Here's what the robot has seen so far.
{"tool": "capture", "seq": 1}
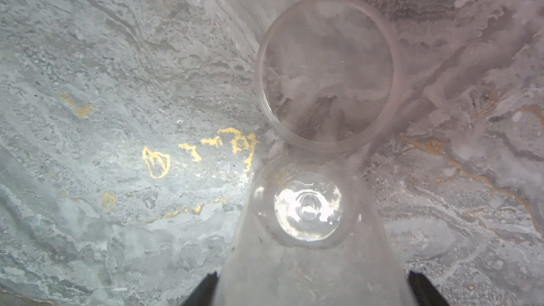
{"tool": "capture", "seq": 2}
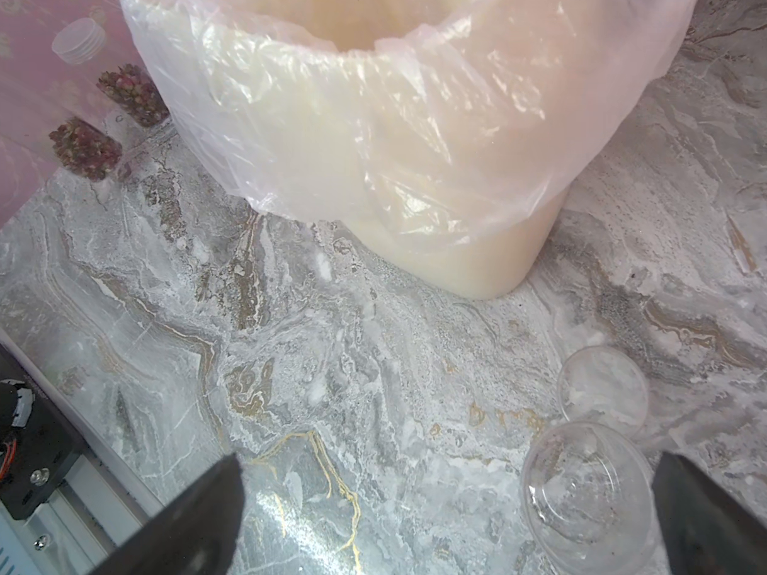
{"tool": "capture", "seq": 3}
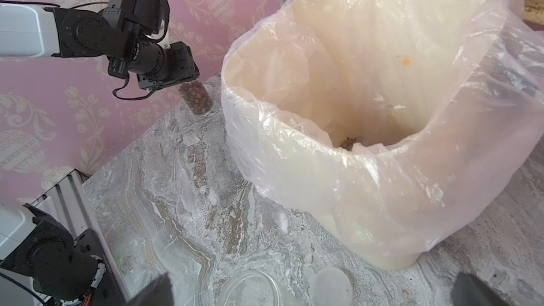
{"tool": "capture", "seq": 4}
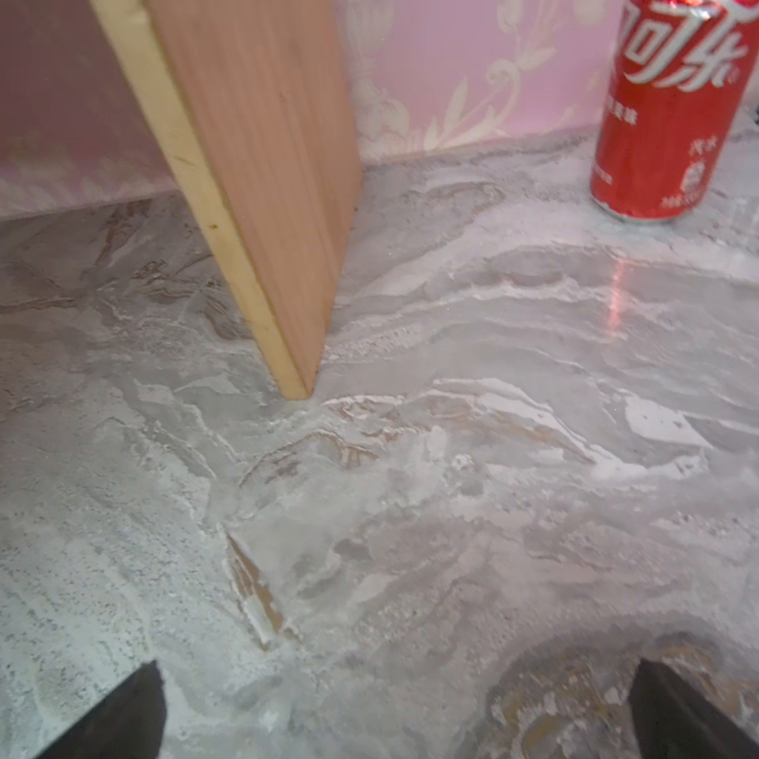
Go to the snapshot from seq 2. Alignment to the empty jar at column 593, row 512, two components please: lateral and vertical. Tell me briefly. Just 10.0 cm right and 19.8 cm down.
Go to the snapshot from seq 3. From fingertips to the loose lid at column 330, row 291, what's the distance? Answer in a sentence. That's about 31.6 cm.
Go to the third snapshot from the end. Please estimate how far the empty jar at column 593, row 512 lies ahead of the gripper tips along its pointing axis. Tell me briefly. 12.1 cm ahead.
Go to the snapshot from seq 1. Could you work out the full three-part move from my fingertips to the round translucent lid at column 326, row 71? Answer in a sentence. 0.6 cm right, 4.9 cm up and 7.2 cm forward to get there.
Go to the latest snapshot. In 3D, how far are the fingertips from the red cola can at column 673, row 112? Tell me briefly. About 27.9 cm.
